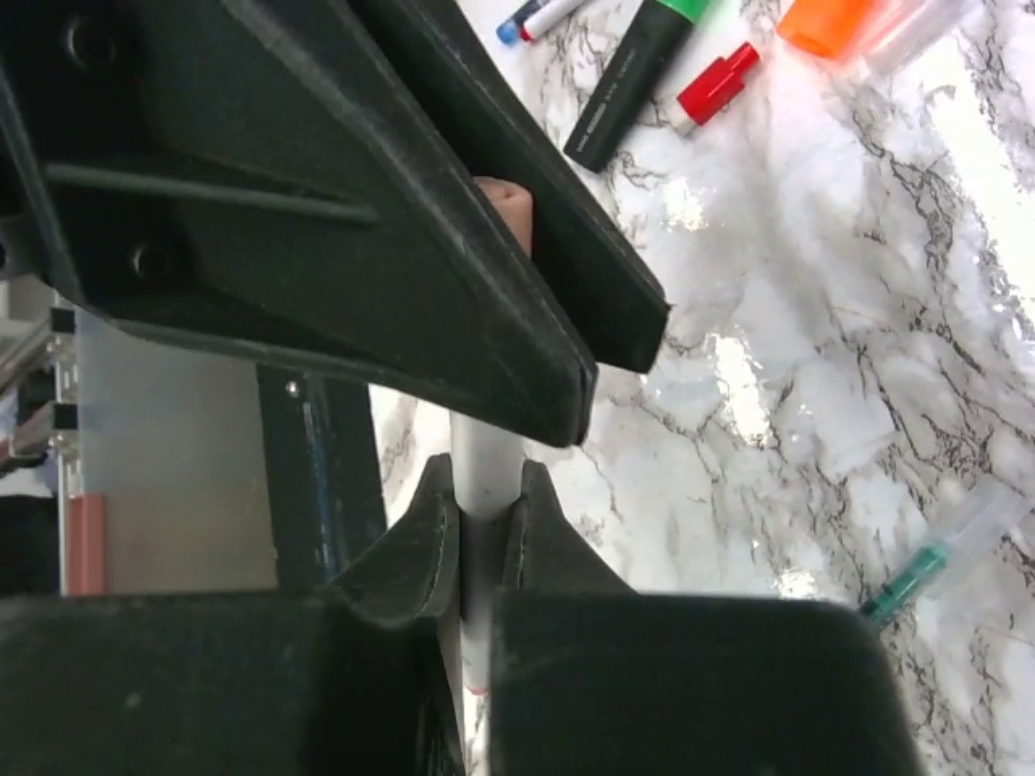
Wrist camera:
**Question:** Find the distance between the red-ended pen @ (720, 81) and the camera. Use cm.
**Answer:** 25.4 cm.

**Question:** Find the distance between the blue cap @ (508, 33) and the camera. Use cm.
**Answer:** 33.4 cm.

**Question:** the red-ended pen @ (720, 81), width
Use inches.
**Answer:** 0.7 in.

